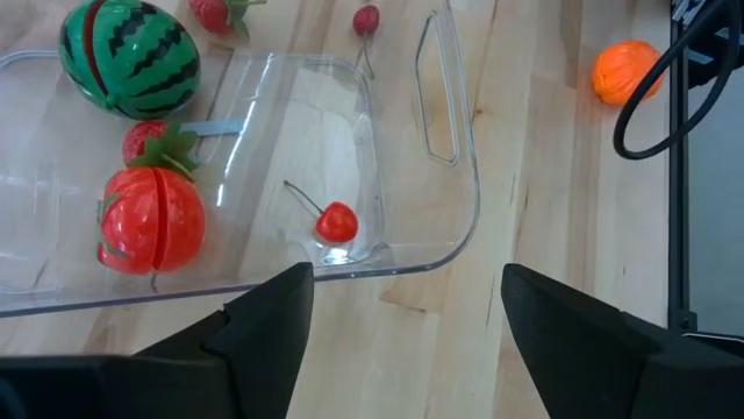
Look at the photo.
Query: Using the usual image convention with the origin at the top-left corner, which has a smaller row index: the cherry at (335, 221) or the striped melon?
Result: the striped melon
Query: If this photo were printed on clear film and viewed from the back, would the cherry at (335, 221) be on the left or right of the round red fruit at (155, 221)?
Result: left
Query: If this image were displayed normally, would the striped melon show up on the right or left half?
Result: left
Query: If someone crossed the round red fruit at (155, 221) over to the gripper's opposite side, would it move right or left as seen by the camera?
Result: right
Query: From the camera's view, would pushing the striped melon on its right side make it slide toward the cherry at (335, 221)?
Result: no
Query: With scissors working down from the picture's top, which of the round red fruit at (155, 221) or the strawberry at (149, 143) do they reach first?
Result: the strawberry
